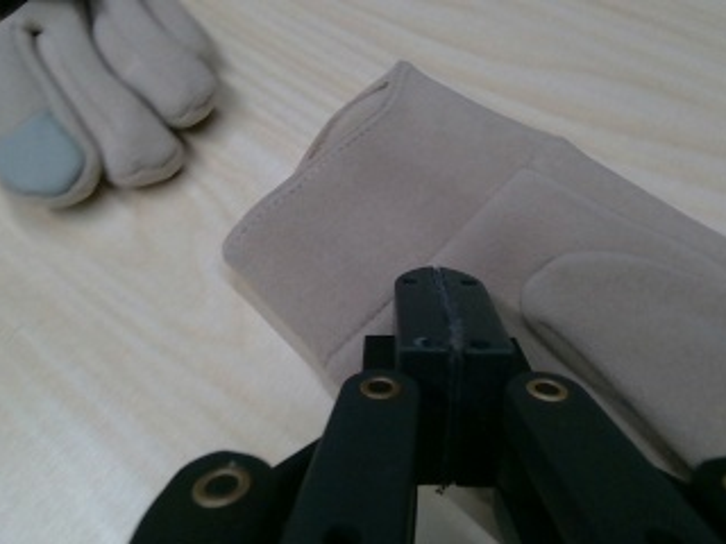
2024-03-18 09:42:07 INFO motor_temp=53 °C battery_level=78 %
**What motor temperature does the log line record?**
The log line records a motor temperature of 53 °C.

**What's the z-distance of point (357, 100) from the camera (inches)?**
About 6.3 in.

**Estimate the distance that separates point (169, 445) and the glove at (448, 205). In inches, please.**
About 3.4 in.

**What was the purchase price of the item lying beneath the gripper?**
The photo cannot show that.

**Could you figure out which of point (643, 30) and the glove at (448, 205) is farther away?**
Point (643, 30).

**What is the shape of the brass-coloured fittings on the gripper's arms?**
The brass-coloured fittings are round, like rings.

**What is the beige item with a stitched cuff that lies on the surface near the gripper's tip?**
It is a glove.

